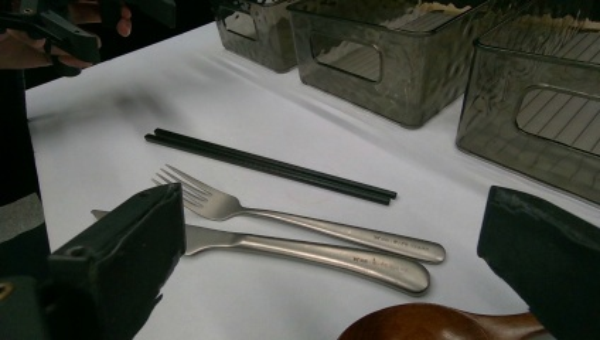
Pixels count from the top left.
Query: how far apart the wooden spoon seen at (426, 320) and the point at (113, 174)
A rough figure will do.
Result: 27 centimeters
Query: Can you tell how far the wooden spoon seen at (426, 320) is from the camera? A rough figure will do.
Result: 13 centimeters
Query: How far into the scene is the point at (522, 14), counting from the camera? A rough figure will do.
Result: 21 centimeters
